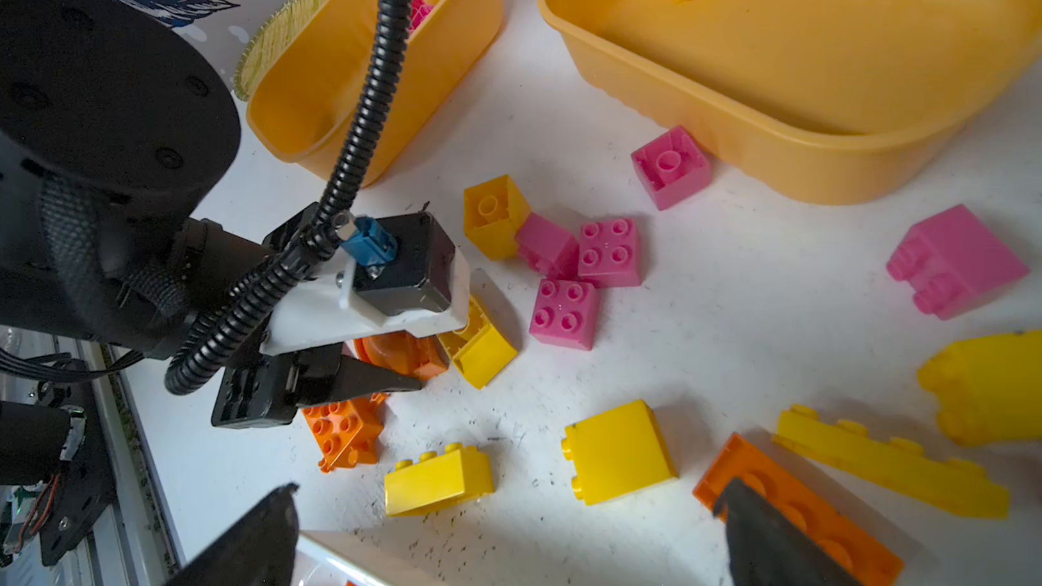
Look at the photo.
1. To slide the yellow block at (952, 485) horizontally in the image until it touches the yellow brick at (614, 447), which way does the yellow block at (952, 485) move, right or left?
Left.
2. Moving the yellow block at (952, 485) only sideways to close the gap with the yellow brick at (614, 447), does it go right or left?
Left.
